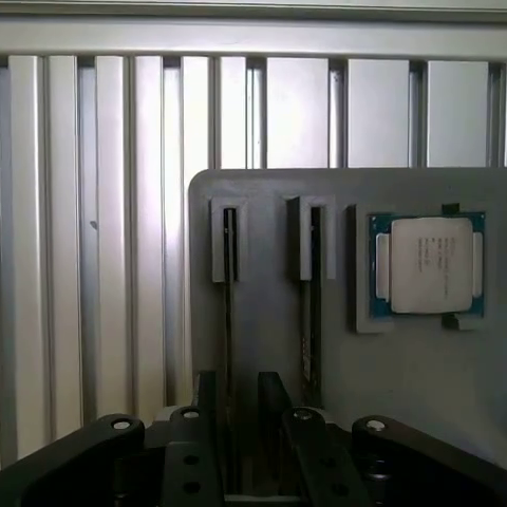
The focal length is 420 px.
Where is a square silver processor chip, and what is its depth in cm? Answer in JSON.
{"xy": [431, 248], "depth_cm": 18.2}
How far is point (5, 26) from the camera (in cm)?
19.3
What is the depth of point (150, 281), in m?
0.201
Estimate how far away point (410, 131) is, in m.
0.204
